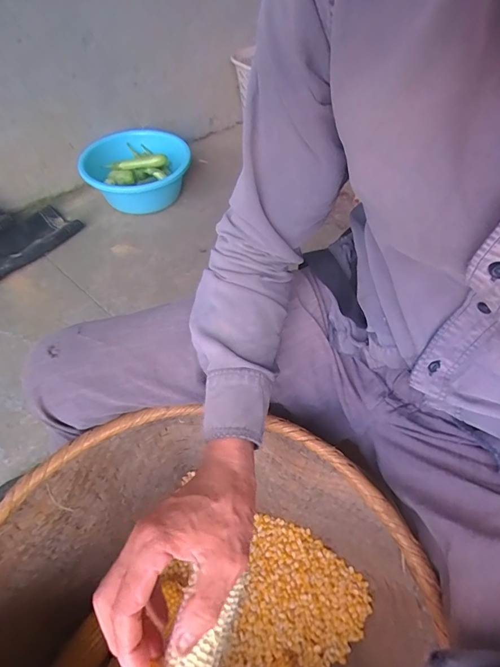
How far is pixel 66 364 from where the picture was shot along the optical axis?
374 mm

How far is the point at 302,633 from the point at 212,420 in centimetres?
48.4

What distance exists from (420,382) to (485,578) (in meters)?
0.156

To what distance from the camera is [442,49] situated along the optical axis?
0.630 feet

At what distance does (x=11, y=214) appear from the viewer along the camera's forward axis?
1161 mm

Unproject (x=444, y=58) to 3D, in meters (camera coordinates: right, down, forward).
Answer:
(0.098, -0.139, 0.192)

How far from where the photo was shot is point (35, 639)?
1.879ft

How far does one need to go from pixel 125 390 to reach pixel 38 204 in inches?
46.26

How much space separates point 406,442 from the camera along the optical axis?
402mm

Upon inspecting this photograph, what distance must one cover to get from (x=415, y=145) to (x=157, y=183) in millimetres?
1120

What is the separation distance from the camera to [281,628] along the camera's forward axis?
1.947ft

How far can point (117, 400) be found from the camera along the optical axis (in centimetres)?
38.4

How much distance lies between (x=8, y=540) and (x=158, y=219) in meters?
1.090

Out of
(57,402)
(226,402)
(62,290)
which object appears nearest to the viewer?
(226,402)

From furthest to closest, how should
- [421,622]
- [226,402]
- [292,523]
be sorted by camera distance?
[292,523] > [421,622] > [226,402]

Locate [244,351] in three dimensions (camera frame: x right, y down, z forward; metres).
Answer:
(-0.006, 0.017, 0.363)

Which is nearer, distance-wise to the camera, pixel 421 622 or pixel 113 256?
pixel 421 622

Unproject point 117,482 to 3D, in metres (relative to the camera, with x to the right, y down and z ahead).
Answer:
(-0.204, 0.228, 0.585)

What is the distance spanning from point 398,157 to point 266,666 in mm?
699

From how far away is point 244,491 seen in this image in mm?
299

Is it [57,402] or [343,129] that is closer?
[343,129]

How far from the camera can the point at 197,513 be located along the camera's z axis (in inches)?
11.02

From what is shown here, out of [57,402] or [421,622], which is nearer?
[57,402]
